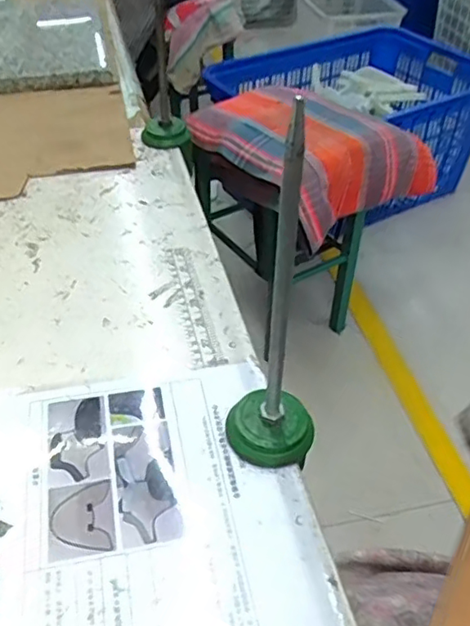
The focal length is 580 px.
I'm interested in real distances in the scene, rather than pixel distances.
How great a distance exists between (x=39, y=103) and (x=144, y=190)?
10.86 inches

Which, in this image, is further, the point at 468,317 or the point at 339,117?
the point at 468,317

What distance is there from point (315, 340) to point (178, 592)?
1121 mm

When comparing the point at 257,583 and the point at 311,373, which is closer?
the point at 257,583

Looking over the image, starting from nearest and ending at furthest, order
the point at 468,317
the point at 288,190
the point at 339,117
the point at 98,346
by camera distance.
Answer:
the point at 288,190
the point at 98,346
the point at 339,117
the point at 468,317

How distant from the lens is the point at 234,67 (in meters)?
1.748

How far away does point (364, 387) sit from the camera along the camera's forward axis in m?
1.366

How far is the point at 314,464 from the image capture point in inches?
46.21

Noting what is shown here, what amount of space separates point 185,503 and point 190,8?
166.8 cm

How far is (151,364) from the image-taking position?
461 millimetres

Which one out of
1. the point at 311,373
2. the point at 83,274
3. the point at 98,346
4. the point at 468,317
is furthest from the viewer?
the point at 468,317

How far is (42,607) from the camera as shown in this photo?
0.325 m

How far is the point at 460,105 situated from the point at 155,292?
1.458 meters

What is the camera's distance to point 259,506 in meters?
0.375

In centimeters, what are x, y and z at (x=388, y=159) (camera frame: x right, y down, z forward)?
(30.2, -30.1, 115.8)

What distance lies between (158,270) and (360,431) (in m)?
0.859

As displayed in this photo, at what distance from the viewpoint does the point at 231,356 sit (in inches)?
18.45

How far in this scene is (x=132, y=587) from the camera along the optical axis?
1.097 ft

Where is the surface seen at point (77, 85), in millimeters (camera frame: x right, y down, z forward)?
(-227, -327, 837)

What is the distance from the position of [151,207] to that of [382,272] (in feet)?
4.248

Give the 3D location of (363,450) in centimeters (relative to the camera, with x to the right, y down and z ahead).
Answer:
(27.0, 29.1, 122.8)

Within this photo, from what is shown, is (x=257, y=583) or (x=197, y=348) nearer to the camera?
(x=257, y=583)

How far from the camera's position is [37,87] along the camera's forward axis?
0.828 m
